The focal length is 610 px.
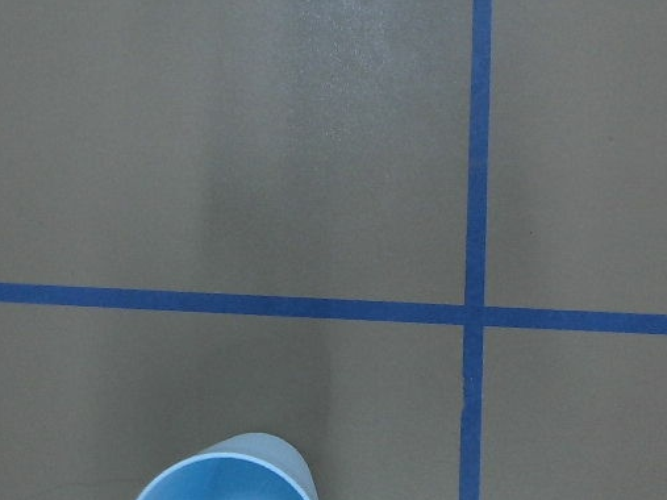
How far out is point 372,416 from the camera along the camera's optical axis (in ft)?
1.006

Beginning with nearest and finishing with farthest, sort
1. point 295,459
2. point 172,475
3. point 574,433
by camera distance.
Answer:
1. point 172,475
2. point 295,459
3. point 574,433

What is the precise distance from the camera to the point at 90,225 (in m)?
0.315

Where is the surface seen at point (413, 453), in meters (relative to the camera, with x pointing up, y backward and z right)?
(-0.101, -0.305, 0.040)

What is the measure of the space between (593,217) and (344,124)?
5.39 inches

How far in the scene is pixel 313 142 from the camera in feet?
1.037

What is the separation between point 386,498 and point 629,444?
12.3cm

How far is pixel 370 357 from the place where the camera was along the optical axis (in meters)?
0.308

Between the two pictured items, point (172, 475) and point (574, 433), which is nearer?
point (172, 475)

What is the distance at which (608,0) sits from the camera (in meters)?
0.317

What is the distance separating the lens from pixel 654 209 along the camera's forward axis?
0.310 meters

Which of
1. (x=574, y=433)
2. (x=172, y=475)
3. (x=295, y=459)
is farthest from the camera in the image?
(x=574, y=433)

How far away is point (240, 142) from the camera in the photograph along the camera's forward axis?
317 mm

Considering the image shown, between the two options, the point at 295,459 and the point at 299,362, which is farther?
the point at 299,362

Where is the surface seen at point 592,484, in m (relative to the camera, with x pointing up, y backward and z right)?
(-0.115, -0.302, 0.127)

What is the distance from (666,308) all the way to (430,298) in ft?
0.388

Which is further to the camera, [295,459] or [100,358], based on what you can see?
[100,358]

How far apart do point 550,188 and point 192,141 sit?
188 millimetres

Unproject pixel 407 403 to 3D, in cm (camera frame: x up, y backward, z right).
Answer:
(-7.7, -30.6, 3.7)

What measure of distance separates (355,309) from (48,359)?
15.9cm

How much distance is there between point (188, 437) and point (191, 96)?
17.6cm

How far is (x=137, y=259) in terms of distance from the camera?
31.4 cm

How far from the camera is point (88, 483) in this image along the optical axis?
307 mm
